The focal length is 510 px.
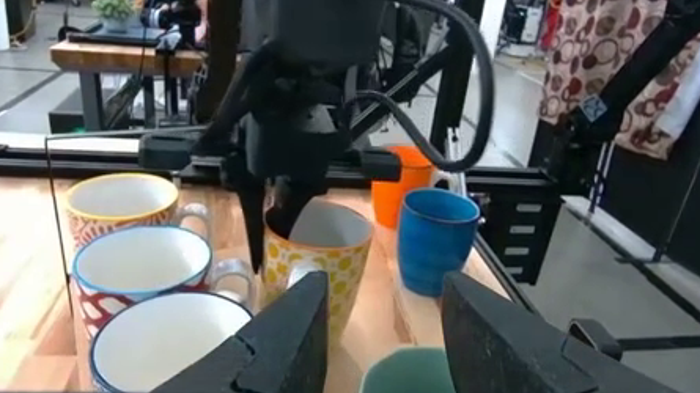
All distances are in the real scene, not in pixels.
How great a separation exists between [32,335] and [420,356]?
37.8cm

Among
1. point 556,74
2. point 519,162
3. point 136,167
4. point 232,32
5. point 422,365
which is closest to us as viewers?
point 422,365

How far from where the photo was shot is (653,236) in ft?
8.763

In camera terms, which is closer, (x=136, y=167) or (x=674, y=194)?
(x=136, y=167)

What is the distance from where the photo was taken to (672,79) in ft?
7.826

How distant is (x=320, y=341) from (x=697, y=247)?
2898 mm

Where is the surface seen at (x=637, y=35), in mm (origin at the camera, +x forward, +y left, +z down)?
(2543, -1430, -801)

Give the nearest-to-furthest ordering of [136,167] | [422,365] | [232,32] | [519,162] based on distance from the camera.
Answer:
[422,365]
[232,32]
[136,167]
[519,162]

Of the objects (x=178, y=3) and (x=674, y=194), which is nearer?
(x=178, y=3)

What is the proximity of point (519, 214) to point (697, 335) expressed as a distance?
5.688 feet

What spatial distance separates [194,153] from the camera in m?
0.344

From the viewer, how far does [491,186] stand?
0.883m

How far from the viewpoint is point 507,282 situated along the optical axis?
626 millimetres

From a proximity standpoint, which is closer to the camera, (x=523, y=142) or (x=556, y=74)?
(x=556, y=74)

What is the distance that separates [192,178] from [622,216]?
2725 mm

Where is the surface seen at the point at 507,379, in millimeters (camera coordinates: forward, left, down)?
(74, -23, 27)

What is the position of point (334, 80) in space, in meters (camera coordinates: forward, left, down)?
(0.311, 0.010, -0.070)

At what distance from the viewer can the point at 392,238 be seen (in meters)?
0.701

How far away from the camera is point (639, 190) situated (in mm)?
2729

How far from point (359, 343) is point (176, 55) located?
1.511 m

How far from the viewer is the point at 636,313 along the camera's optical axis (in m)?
2.185

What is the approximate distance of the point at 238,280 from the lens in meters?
0.353

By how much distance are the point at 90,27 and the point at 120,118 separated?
0.393 m
